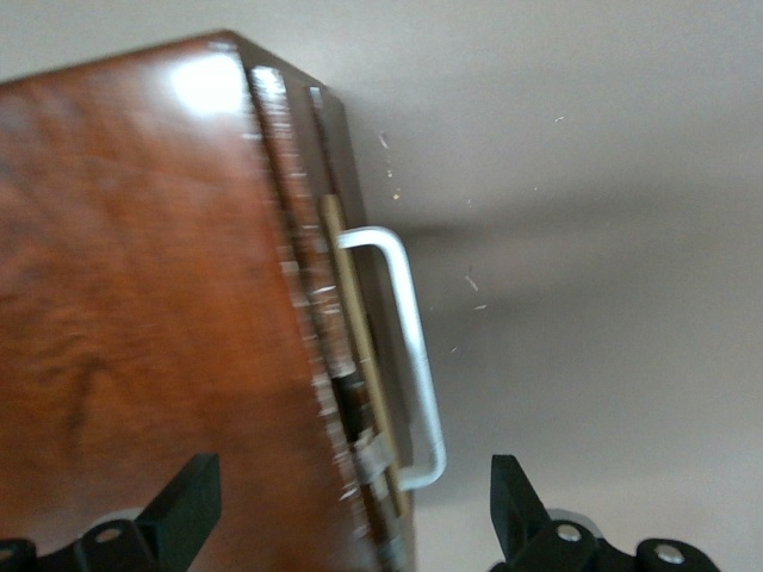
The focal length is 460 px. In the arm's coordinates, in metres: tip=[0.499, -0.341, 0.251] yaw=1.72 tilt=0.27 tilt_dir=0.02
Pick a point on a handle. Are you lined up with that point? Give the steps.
Handle: at (420, 476)
Spot straight below the gripper: (370, 357)
Offset right in the image: about 0.028 m
Offset up in the image: about -0.092 m
Image right, in the arm's axes = (cos(yaw), sin(yaw)) = (cos(1.72), sin(1.72)) = (-0.149, 0.989)
Image up, in the arm's axes = (-sin(yaw), cos(yaw)) = (-0.989, -0.149)
Move = offset right * image right + offset up * image up = 0.028 * (-0.149, 0.989) + (-0.092) * (-0.989, -0.149) = (0.087, 0.041) m
Target = tip + move = (0.499, -0.341) + (0.087, 0.041) = (0.586, -0.300) m
Length of the move = sqrt(0.087^2 + 0.041^2) = 0.096 m
Lined up (within 0.02 m)? 0.096 >= 0.02, so no
